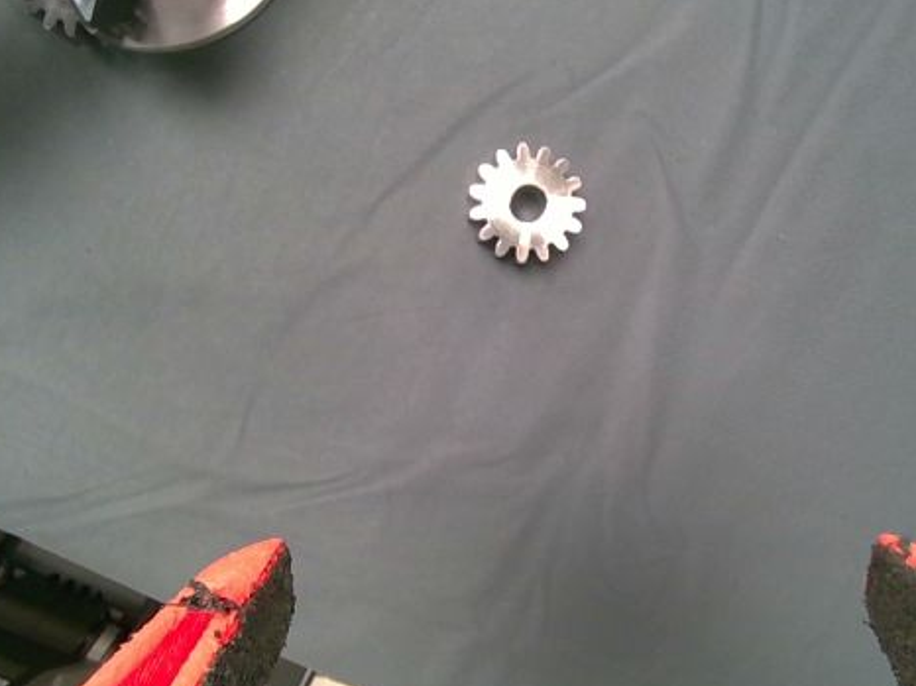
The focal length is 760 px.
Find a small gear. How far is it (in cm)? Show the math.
Position in the image: (519, 177)
Endpoints: (487, 164), (567, 243)
Span in the image = sqrt((567 - 487)**2 + (243 - 164)**2) = 112 px
Actual span ~ 4.8 cm
Distance from the camera = focal length * actual span / span in the image = 760 * 4.8 / 112 = 32.6 cm
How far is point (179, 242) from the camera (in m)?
0.335
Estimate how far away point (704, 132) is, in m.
0.356
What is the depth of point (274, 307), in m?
0.344
